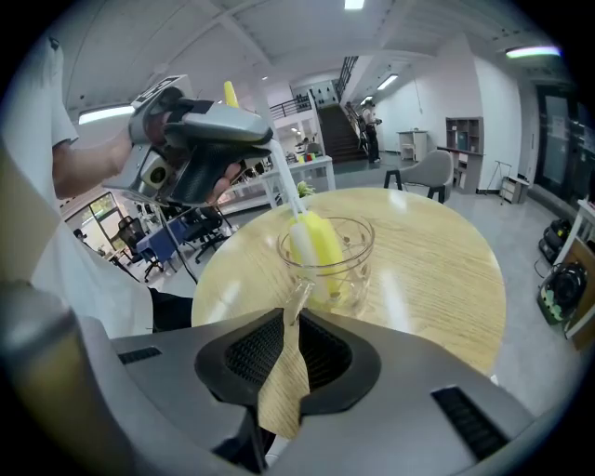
The distance from the camera to the surface at (x=381, y=277) is 16.1cm.
The stiff brush @ (x=321, y=246) sits 10.4cm from the camera.
Relative to the camera, the surface at (x=193, y=319) sits at a depth of 17.1cm.
The depth of the surface at (x=282, y=274) is 21.8cm.
